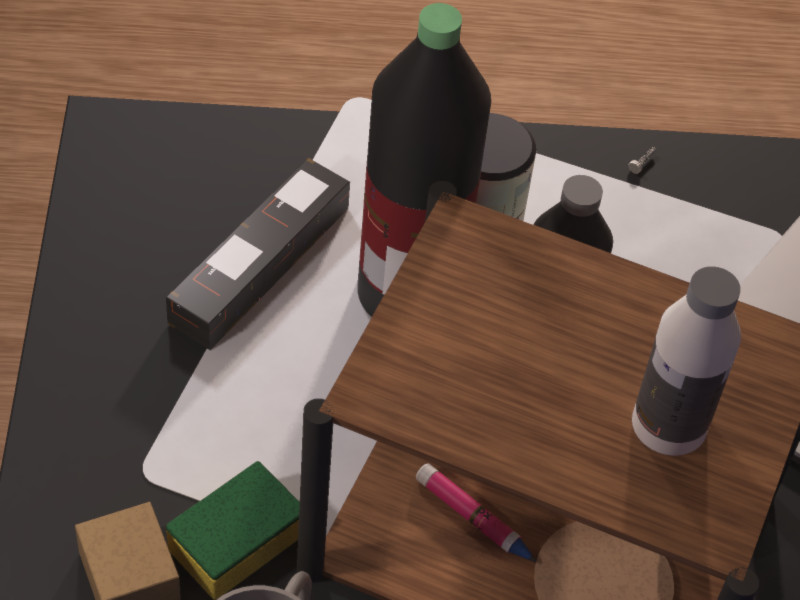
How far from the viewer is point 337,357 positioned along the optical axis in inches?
57.31

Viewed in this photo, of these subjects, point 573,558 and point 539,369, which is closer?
point 539,369

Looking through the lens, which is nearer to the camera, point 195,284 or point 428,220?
point 428,220

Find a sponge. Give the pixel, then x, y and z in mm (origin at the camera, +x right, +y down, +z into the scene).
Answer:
(235,529), at (-120, 168, 1311)

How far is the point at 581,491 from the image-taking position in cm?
114.4

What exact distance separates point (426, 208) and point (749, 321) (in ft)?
0.862

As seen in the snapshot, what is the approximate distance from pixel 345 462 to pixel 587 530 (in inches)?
7.63

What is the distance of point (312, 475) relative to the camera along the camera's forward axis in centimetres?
121.2

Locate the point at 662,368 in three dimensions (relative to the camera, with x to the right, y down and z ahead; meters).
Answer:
(0.162, 0.042, 1.107)

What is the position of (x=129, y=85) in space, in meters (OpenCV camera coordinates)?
(-0.413, -0.327, 2.742)

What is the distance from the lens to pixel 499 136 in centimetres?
146.5

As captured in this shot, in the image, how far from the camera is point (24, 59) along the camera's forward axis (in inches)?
108.69

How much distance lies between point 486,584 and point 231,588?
0.617ft

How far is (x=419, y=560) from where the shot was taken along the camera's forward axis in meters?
1.339

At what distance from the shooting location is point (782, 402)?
119.6 centimetres

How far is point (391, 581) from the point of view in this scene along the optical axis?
1.326 m

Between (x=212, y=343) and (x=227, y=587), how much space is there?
0.222 m
